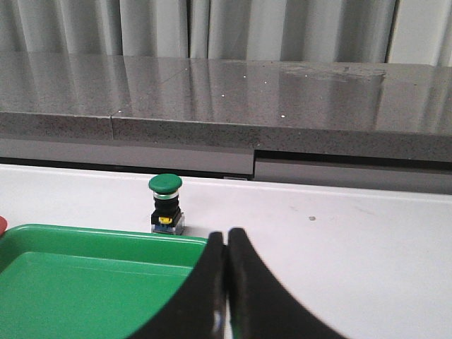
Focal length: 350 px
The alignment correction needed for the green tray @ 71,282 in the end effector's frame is 0.16 m to the left and 0.17 m down.
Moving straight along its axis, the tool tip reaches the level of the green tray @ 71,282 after 0.19 m.
